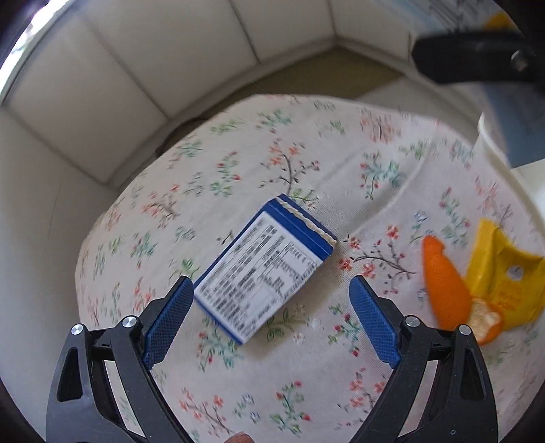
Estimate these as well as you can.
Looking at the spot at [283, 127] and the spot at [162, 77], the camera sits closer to the spot at [283, 127].
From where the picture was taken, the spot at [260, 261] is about 12.8 centimeters away.
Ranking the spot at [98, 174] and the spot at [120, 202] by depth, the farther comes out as the spot at [98, 174].
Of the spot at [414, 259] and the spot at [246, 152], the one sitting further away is the spot at [246, 152].
